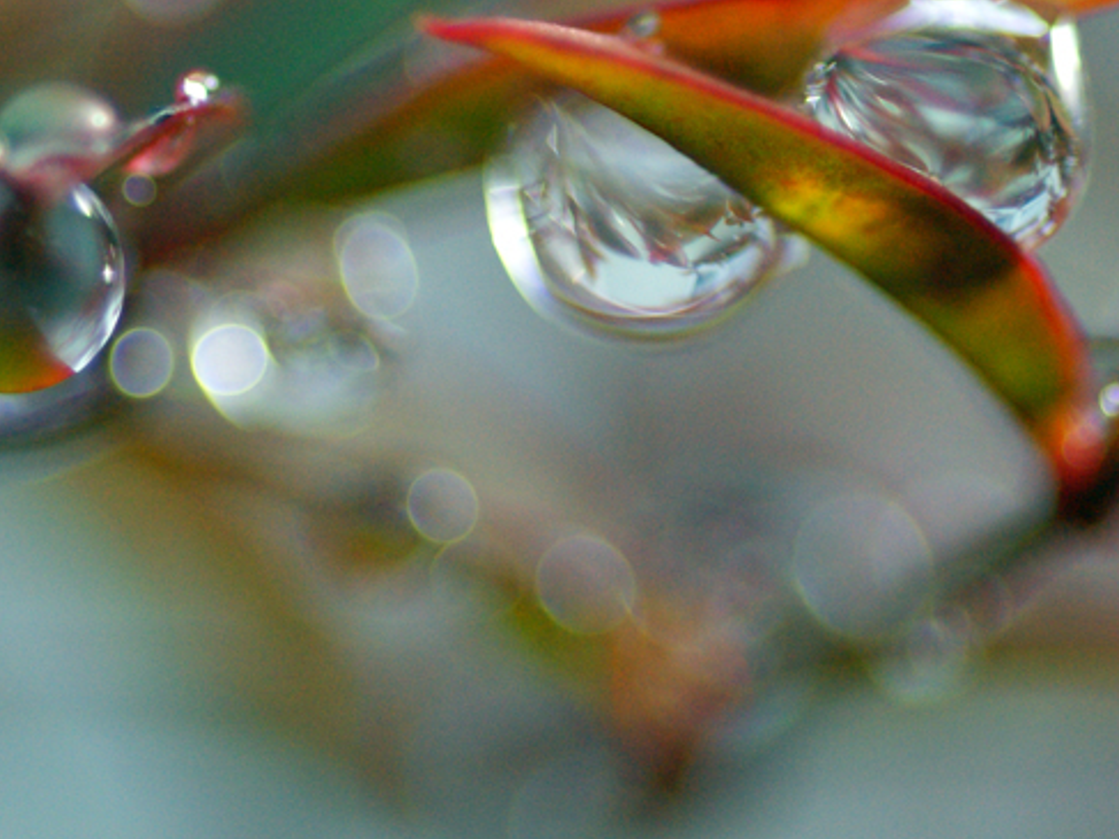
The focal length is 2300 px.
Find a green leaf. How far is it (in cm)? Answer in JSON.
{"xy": [844, 217], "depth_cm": 3.8}
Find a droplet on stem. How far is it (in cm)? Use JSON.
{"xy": [623, 224], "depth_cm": 4.6}
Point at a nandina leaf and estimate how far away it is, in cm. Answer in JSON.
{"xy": [812, 10], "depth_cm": 3.8}
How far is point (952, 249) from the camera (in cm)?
3.8
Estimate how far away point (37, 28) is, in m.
0.053
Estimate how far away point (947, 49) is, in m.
0.043
